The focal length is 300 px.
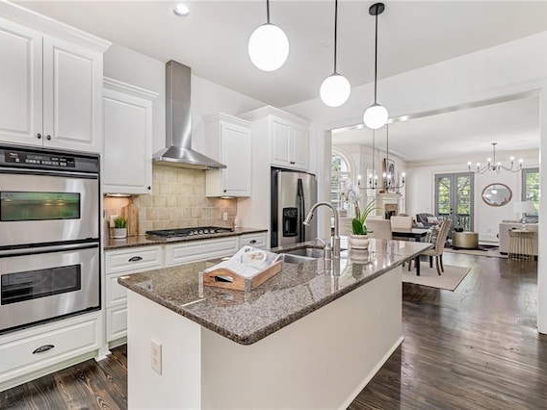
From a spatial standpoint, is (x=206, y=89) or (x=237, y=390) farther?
(x=206, y=89)

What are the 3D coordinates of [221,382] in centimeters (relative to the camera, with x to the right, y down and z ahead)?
(-19, 63, 105)

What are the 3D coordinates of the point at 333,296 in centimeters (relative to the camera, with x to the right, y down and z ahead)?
(24, 37, 119)

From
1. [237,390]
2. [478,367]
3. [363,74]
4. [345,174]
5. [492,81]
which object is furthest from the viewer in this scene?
[345,174]

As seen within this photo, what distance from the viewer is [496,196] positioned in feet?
31.4

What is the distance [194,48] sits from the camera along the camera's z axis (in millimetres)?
3073

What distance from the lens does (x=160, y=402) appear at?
1186 millimetres

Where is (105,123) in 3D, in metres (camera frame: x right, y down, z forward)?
(-1.51, -0.73, 2.61)

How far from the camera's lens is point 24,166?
1.99 m

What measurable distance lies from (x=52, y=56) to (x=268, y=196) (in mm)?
2553

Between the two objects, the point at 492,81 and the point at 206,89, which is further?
the point at 206,89

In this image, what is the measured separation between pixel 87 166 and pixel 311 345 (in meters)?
2.12

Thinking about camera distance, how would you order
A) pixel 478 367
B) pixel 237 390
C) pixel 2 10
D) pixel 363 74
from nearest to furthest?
pixel 237 390, pixel 2 10, pixel 478 367, pixel 363 74

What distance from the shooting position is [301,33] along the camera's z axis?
2.80m

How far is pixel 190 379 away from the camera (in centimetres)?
103

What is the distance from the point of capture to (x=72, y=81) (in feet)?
7.30

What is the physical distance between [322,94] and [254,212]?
223 cm

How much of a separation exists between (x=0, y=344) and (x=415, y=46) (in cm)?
428

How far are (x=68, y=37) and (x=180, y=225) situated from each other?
211 centimetres

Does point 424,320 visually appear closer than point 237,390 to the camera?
No

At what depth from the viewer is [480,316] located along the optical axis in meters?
3.33

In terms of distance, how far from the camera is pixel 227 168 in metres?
3.77

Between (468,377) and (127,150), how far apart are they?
3366 mm
